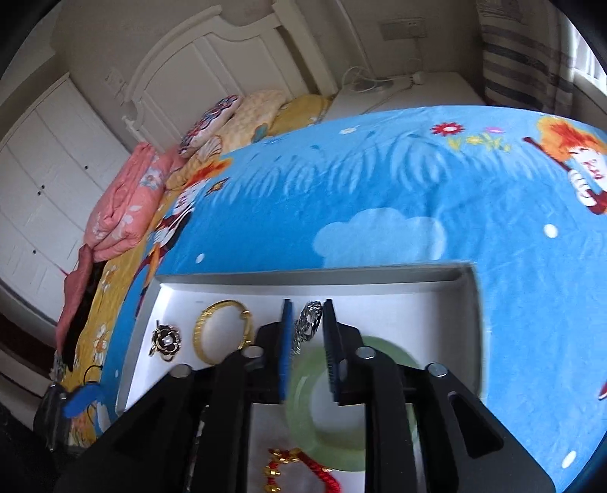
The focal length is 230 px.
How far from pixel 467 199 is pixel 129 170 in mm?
1267

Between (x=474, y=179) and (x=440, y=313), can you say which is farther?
(x=474, y=179)

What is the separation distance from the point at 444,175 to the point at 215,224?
0.852 feet

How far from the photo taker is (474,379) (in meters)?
0.073

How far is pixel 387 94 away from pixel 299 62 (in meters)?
0.424

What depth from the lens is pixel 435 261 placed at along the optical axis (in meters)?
0.137

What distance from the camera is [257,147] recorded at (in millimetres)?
357

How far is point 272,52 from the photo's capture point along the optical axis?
27.97 inches

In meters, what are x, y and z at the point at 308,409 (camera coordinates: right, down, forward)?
(0.002, 0.092, 0.114)

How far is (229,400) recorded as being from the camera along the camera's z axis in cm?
5.4

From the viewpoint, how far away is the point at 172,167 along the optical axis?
101.0 centimetres

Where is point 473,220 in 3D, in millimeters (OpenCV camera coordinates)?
(123, -22, 138)

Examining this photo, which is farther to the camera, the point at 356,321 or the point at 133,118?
the point at 133,118

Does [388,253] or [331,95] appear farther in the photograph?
[331,95]

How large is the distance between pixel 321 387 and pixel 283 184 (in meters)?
0.212

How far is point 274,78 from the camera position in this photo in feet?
2.712

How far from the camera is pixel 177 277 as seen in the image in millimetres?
214

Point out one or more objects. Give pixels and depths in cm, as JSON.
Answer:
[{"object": "black flower brooch", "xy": [166, 343], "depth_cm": 17.7}, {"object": "bed", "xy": [379, 181], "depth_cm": 19.8}]
